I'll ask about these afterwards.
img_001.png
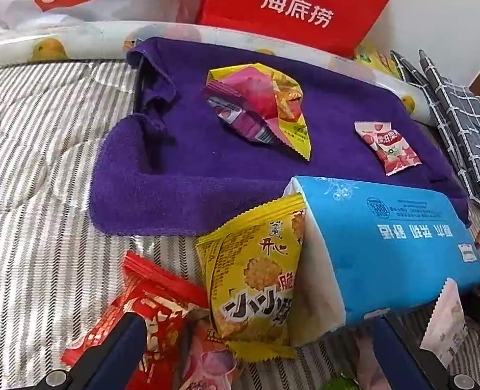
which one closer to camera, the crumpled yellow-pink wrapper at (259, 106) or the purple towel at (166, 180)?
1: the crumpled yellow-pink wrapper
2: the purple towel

2

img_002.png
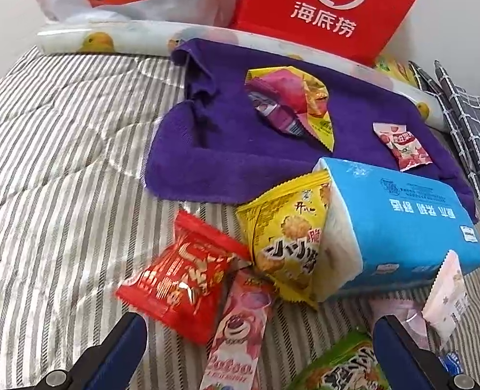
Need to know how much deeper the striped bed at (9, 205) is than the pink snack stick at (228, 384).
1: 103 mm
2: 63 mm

2

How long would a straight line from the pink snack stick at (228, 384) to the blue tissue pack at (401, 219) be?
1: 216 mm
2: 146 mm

2

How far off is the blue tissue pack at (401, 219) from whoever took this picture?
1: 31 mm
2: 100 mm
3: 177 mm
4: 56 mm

3

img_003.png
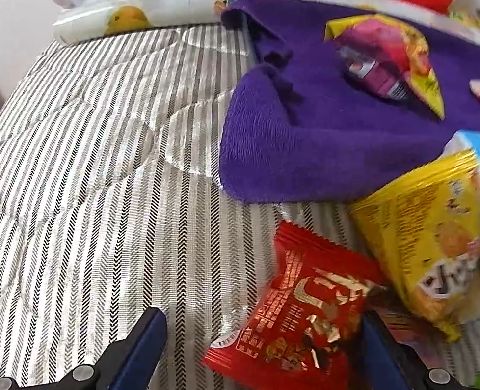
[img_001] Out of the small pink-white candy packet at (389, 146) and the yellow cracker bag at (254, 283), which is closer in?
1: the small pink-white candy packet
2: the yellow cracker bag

2

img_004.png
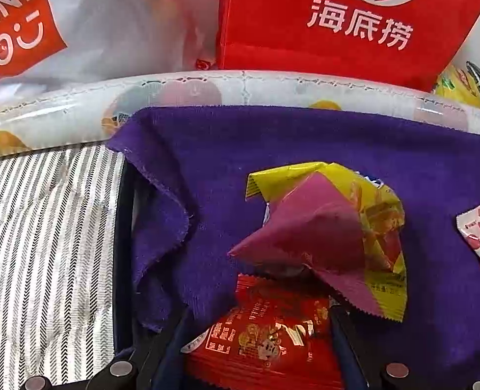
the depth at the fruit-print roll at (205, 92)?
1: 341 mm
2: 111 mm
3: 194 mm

3

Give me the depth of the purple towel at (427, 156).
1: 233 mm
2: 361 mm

1

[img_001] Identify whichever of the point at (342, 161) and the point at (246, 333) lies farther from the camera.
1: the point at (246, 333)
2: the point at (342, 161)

2

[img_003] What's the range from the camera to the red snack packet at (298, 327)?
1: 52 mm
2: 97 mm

2

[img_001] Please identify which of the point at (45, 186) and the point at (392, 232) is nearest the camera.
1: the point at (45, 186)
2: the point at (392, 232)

2

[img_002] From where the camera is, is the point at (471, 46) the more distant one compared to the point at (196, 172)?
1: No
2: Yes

2

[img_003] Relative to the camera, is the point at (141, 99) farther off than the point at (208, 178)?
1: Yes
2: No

1

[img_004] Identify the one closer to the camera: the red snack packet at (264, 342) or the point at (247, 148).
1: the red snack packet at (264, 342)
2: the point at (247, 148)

1

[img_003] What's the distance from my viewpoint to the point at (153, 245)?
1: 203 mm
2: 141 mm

2

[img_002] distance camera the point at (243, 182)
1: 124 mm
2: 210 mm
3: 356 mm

2

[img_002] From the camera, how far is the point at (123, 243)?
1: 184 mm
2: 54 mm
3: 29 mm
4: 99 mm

1

